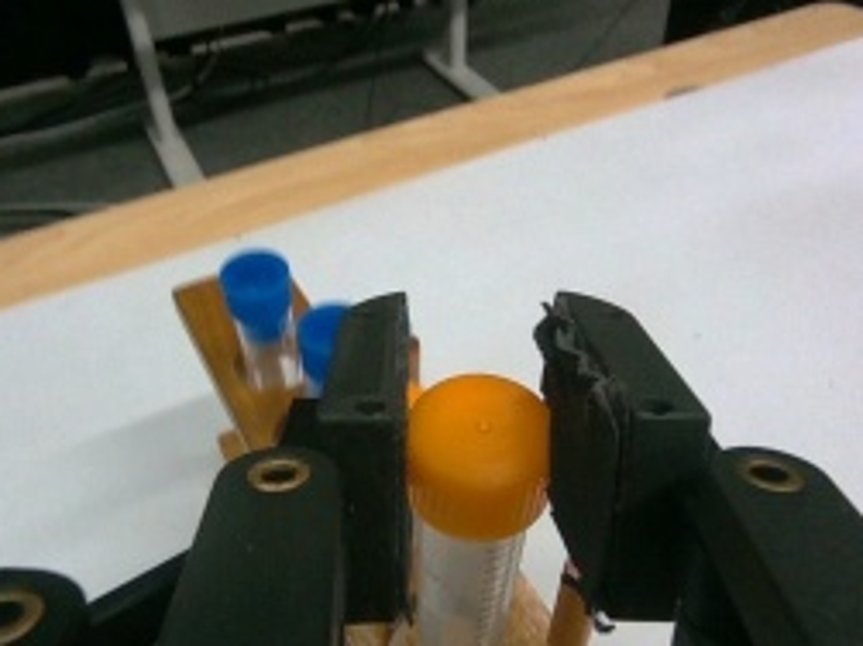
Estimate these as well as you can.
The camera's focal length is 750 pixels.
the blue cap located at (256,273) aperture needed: 15 millimeters
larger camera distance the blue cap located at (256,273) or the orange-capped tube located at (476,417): The blue cap
